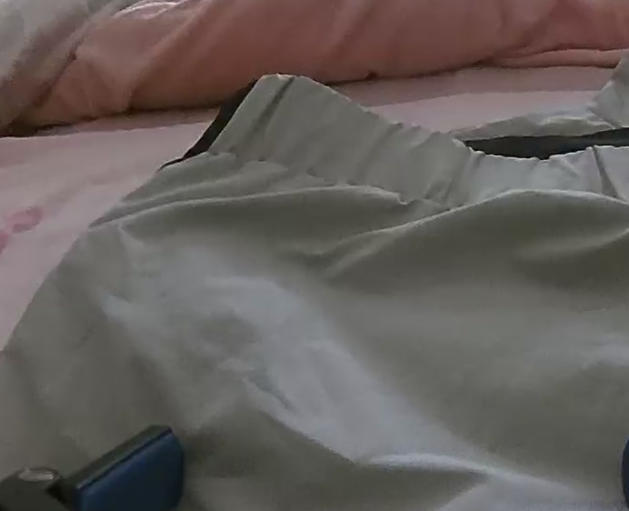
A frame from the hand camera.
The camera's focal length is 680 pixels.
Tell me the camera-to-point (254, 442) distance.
15.4 centimeters.
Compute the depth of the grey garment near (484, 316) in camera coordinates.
19.4 centimeters.
